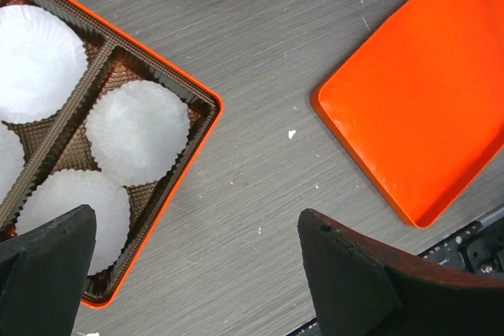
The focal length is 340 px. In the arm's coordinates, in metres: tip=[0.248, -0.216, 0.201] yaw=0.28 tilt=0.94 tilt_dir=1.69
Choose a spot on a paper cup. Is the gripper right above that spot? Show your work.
Paper cup: pixel (25, 58)
Where the gripper would land: (164, 205)
Gap right in the picture ≈ -0.118 m
Gap up in the picture ≈ 0.126 m
Picture right, in the arm's axes = (cos(yaw), sin(yaw)) = (cos(0.28), sin(0.28)) = (0.961, 0.276)
Picture up, in the arm's axes = (-sin(yaw), cos(yaw)) = (-0.276, 0.961)
Move = gap right · picture right + gap up · picture up = -0.118 · (0.961, 0.276) + 0.126 · (-0.276, 0.961) = (-0.148, 0.089) m
New position = tip + move = (0.248, -0.216) + (-0.148, 0.089) = (0.100, -0.127) m
Length of the move = √((-0.148)² + 0.089²) = 0.173 m
Lined up (within 0.02 m)? 0.173 ≥ 0.02, so no
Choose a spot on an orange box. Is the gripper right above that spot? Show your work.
Orange box: pixel (424, 103)
Where the gripper would land: (164, 205)
Gap right in the picture ≈ 0.307 m
Gap up in the picture ≈ 0.113 m
Picture right, in the arm's axes = (cos(yaw), sin(yaw)) = (cos(0.28), sin(0.28)) = (0.961, 0.276)
Picture up, in the arm's axes = (-sin(yaw), cos(yaw)) = (-0.276, 0.961)
Move = gap right · picture right + gap up · picture up = 0.307 · (0.961, 0.276) + 0.113 · (-0.276, 0.961) = (0.264, 0.193) m
New position = tip + move = (0.248, -0.216) + (0.264, 0.193) = (0.512, -0.023) m
Length of the move = √(0.264² + 0.193²) = 0.327 m
Lined up (within 0.02 m)? 0.327 ≥ 0.02, so no
